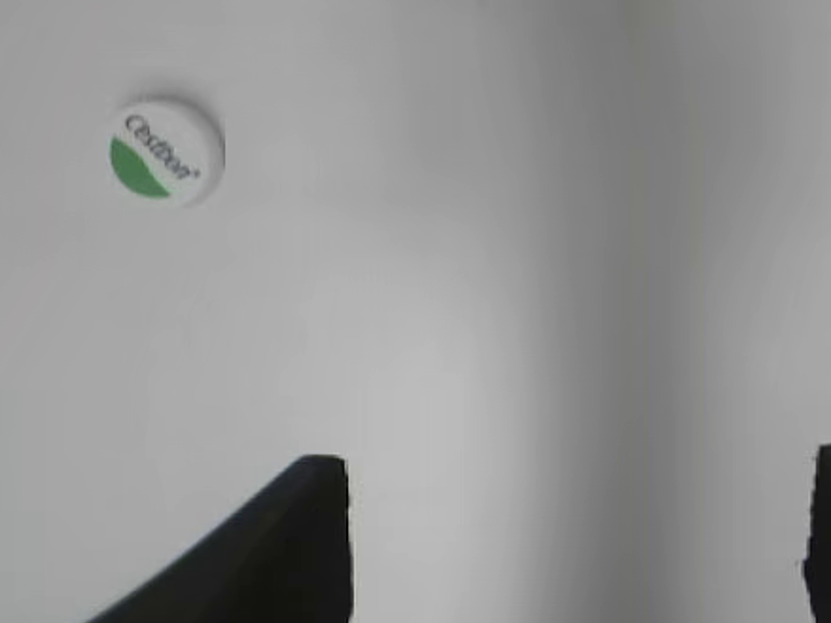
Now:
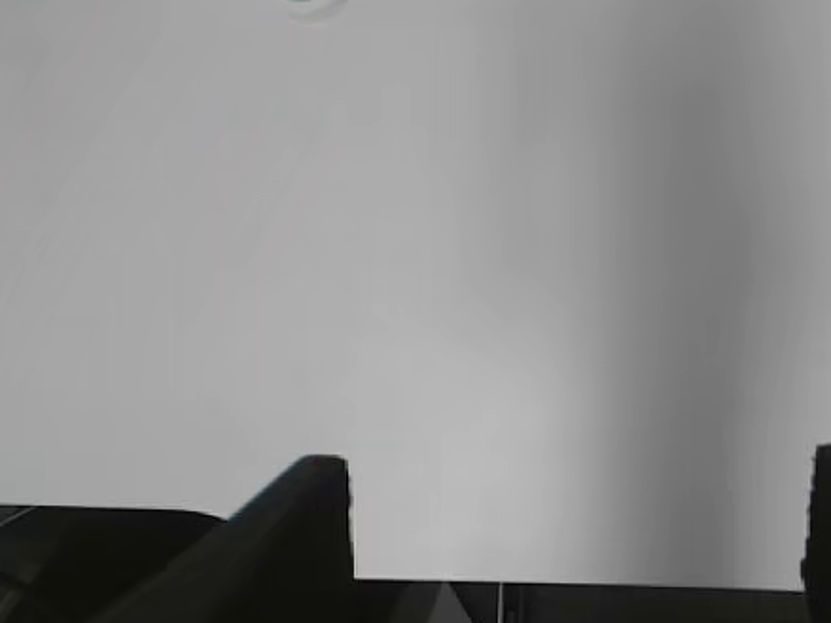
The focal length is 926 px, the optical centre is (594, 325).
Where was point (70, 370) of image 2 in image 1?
out of view
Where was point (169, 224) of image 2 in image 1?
[19, 465]
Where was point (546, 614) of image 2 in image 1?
hidden
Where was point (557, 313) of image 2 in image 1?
[497, 542]
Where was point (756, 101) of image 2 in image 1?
[728, 295]
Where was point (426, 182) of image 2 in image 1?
[334, 403]
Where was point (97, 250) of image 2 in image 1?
out of view
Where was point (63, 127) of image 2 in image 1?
out of view
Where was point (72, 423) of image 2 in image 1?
out of view
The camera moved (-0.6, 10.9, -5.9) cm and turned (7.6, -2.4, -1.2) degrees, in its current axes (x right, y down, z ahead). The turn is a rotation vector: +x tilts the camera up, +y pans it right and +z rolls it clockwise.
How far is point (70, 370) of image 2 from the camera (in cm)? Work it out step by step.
Match in image 1: out of view, so can't triangulate
Estimated depth ≈ 33.4 cm
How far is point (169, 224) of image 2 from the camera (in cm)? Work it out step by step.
Match in image 1: (19, 465)
Lens distortion: small
With the camera's turn undone = (19, 465) rotated by (-7.6, 2.4, 1.2) degrees = (52, 577)
Shift in y = 577 - 224 = 353 px
Pixels from centre = 577 - 325 = 252 px
Depth = (focal length · move down - pixels from centre · move ahead) / shift = (926 · 10.9 - 252 · (-5.9)) / 353 = (10093.4 - (-1486.8)) / 353 = 11580.2 / 353 = 32.8 cm
